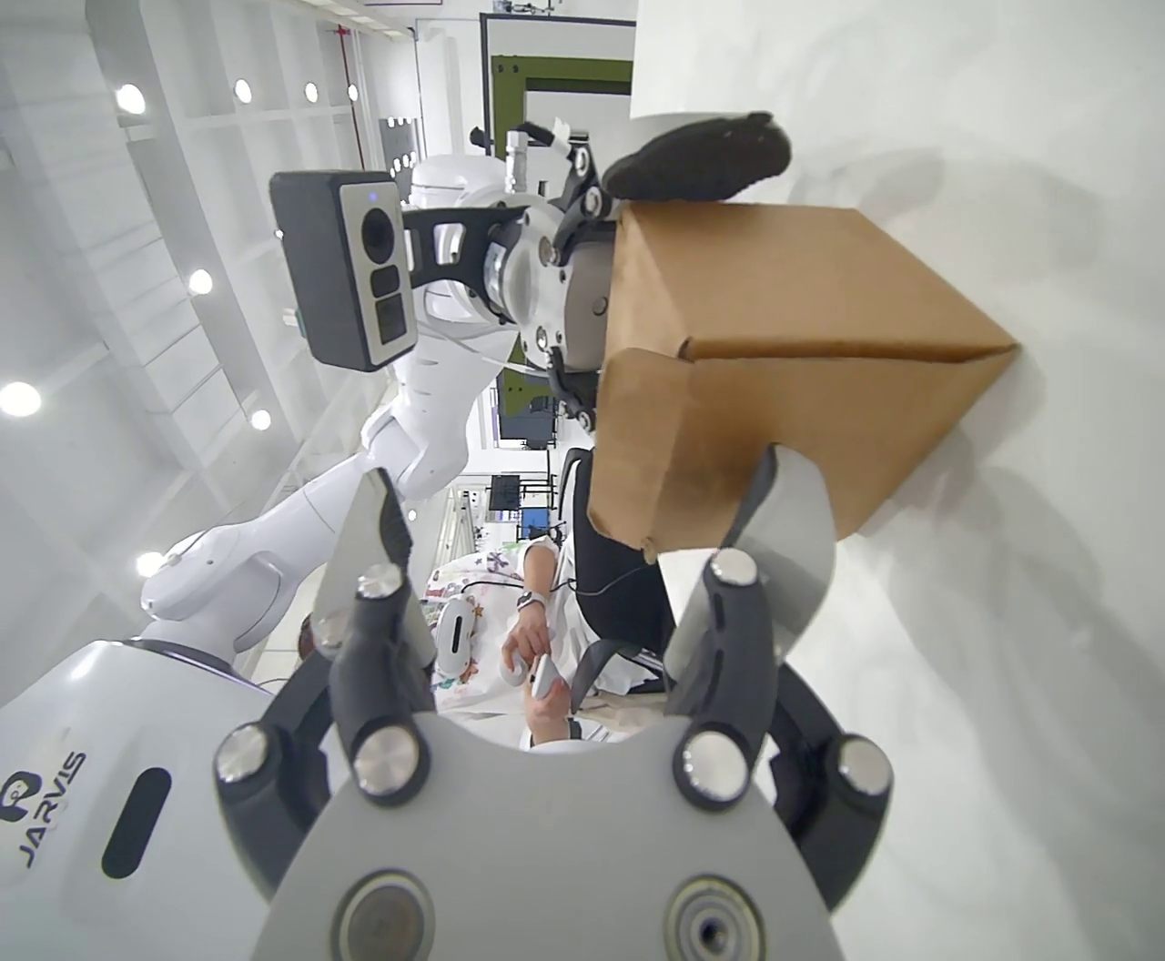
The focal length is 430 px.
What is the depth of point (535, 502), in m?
4.529
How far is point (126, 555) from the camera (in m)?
3.219
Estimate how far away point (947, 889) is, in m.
0.105
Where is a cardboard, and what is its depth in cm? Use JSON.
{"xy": [798, 328], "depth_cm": 9.1}
